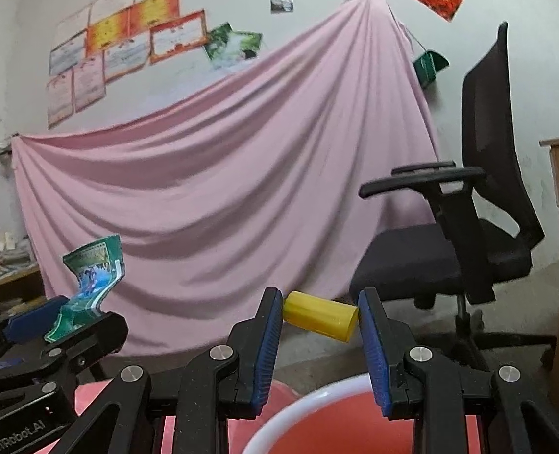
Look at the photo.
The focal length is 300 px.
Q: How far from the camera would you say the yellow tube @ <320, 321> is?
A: approx. 112 millimetres
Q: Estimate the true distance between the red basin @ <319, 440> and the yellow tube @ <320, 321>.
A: approx. 288 millimetres
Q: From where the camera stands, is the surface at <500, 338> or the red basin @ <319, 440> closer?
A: the red basin @ <319, 440>
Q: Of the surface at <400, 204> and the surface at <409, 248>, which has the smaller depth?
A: the surface at <409, 248>
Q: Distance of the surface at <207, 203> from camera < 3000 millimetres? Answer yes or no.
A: yes
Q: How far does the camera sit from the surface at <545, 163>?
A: approx. 1053 millimetres
